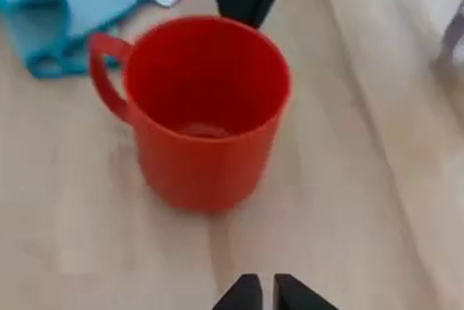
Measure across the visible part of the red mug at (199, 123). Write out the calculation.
Actual span: about 11.1 cm
Endpoints: (179, 18), (216, 211)
Apparent span = sqrt((216 - 179)^2 + (211 - 18)^2) = 197 px
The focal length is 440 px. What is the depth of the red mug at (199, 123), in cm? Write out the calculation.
Distance from the camera = focal length * actual span / apparent span = 440 * 11.1 / 197 = 24.8 cm
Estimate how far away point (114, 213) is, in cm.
28.1
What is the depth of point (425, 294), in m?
0.279
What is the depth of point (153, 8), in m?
0.368
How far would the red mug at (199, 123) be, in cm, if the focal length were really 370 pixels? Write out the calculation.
Distance from the camera = focal length * actual span / apparent span = 370 * 11.1 / 197 = 20.8 cm
